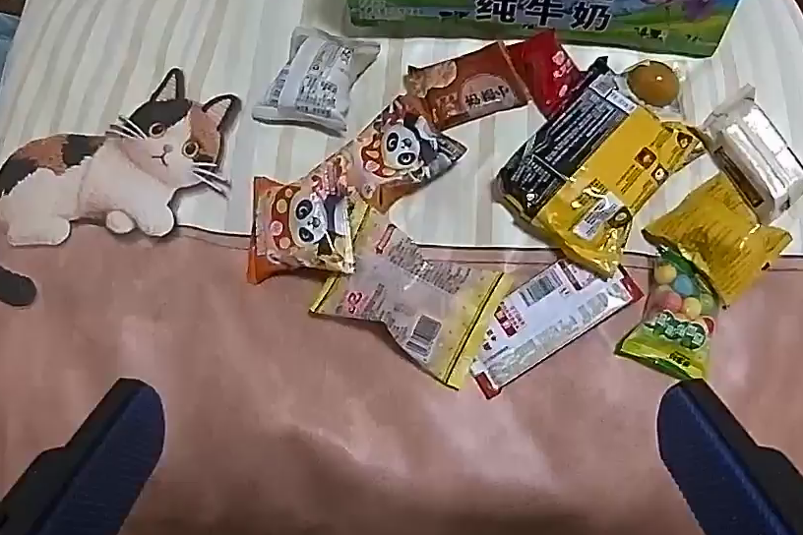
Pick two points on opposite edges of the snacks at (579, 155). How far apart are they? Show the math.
Physical size ≈ 8.8 cm
Edges: (541, 127), (645, 205)
Size in pixels = √((645 − 541)² + (205 − 127)²) = 130 px
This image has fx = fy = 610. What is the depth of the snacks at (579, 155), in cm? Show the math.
Depth = focal length × physical size / size in pixels = 610 × 8.8 / 130 = 41.3 cm
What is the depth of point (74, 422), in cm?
37.4
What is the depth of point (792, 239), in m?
0.375
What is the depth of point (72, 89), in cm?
47.7
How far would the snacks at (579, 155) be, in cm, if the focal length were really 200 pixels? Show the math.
Depth = focal length × physical size / size in pixels = 200 × 8.8 / 130 = 13.5 cm
